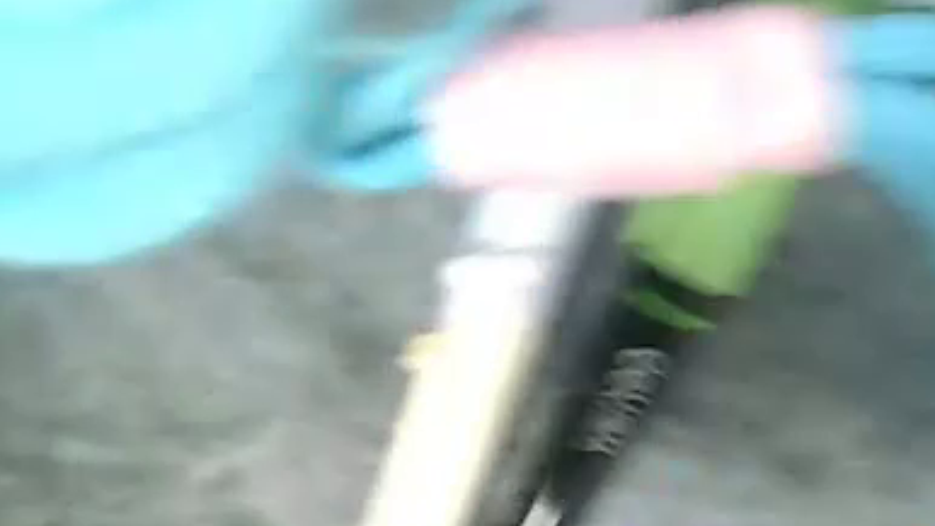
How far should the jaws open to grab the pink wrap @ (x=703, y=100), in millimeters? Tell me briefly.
The breadth of the pink wrap @ (x=703, y=100) is about 14 mm.
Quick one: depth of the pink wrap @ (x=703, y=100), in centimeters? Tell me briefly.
The z-distance from the camera to the pink wrap @ (x=703, y=100) is 9.1 cm.
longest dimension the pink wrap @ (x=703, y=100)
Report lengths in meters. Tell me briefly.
In the real world, the longest dimension of the pink wrap @ (x=703, y=100) is about 0.035 m.
